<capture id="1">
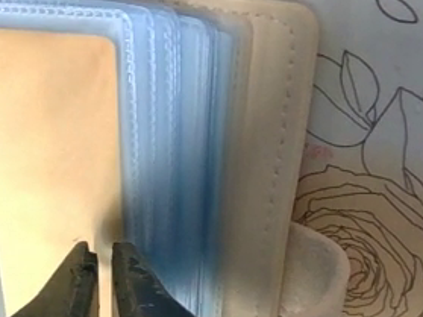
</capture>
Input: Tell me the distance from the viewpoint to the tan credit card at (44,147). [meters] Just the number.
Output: 0.146
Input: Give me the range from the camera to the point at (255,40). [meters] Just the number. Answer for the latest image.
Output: 0.119
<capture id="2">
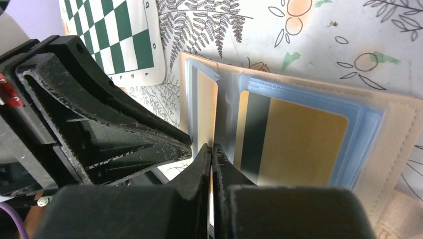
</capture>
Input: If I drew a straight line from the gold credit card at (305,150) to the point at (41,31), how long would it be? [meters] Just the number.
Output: 0.626
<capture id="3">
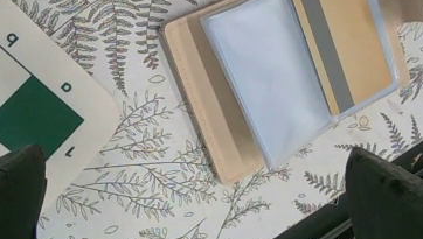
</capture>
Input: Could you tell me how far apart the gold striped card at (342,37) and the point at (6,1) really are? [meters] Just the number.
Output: 0.201
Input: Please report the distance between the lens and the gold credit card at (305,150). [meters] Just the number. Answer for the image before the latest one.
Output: 0.117
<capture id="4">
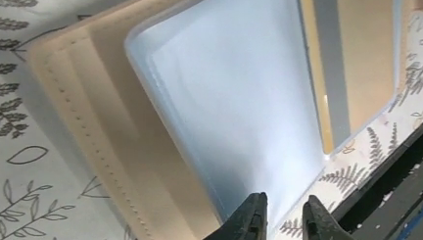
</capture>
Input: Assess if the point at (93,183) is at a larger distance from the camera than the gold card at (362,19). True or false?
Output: false
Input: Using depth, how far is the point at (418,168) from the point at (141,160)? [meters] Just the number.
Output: 0.220
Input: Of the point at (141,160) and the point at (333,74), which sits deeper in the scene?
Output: point at (333,74)
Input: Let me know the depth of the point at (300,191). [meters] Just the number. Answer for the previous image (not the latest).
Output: 0.335
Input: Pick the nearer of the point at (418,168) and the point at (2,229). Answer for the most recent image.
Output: point at (2,229)
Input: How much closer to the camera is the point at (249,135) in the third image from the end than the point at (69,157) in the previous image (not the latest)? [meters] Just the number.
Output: 0.129
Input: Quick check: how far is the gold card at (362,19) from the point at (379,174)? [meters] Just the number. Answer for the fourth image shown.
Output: 0.129
